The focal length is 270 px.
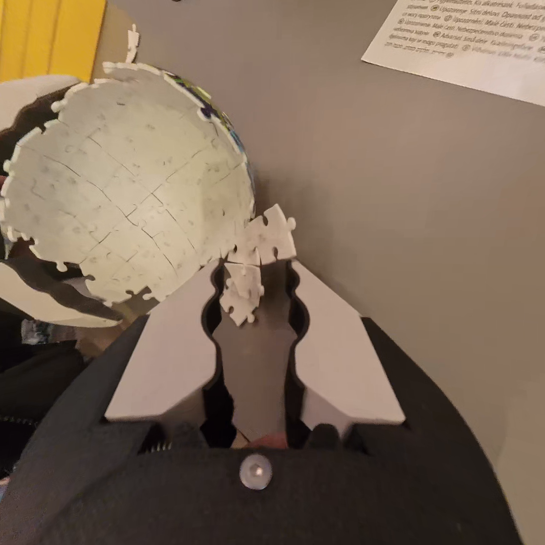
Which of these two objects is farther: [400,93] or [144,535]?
[400,93]

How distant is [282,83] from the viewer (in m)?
0.184

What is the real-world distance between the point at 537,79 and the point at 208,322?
6.00 inches

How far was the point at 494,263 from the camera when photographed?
0.111m

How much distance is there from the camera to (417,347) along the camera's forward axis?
123 mm

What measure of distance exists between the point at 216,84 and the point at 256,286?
178 mm

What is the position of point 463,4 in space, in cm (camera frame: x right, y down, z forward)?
(8.1, -11.4, 12.8)

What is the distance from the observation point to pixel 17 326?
33.0 centimetres

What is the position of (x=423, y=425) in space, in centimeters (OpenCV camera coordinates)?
(3.4, 3.6, 6.2)

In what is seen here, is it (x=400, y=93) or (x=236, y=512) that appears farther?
(x=400, y=93)

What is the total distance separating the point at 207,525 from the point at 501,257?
0.426 ft

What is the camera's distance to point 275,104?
0.611ft

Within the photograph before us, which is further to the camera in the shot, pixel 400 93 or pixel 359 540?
pixel 400 93

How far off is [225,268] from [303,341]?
0.099m

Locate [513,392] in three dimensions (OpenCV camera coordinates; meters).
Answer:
(0.089, 0.046, 0.103)

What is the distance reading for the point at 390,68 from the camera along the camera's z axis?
5.66 inches

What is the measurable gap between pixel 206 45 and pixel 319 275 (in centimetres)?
22.9

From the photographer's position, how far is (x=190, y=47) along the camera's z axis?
0.252 metres

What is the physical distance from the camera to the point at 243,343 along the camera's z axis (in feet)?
0.597

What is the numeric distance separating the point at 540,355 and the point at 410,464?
8.2 centimetres

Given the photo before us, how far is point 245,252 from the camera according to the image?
0.154 metres
